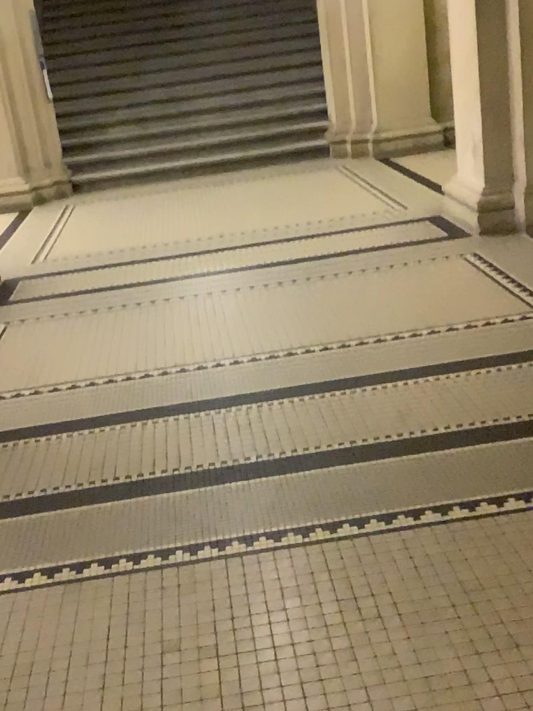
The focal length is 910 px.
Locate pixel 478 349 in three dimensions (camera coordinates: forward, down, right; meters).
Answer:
(3.74, -0.03, 0.86)

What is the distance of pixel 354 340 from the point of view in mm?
4034

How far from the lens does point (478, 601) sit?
224 centimetres

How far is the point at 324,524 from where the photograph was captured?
8.72 ft

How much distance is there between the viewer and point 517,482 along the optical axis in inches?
108

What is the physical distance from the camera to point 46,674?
2.17m

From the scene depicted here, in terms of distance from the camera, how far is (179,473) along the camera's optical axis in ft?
9.99

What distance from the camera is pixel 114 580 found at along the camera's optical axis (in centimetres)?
251

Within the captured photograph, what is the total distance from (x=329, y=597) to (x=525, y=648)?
483 millimetres

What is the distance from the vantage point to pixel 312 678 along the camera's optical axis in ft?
6.77

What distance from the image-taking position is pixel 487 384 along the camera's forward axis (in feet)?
11.1

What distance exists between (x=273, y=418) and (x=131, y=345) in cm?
120

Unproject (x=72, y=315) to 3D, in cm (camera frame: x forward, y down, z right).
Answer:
(488, -22, -105)

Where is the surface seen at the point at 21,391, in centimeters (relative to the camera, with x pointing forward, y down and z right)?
(389, 16, -105)

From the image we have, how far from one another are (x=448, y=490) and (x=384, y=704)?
2.90 ft
